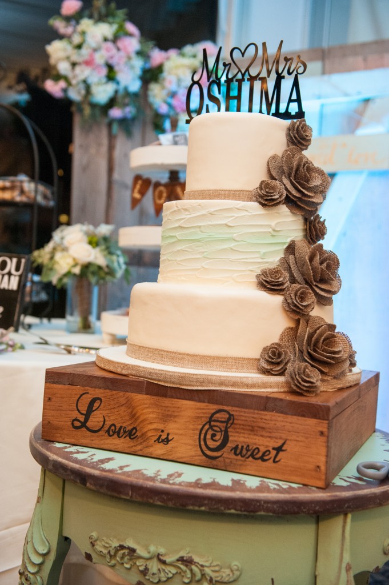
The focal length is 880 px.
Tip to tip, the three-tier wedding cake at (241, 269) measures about 38 centimetres.
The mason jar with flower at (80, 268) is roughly 22 centimetres across.
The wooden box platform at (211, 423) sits 114 centimetres from the camera.
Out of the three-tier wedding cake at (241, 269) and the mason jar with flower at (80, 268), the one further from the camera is the mason jar with flower.
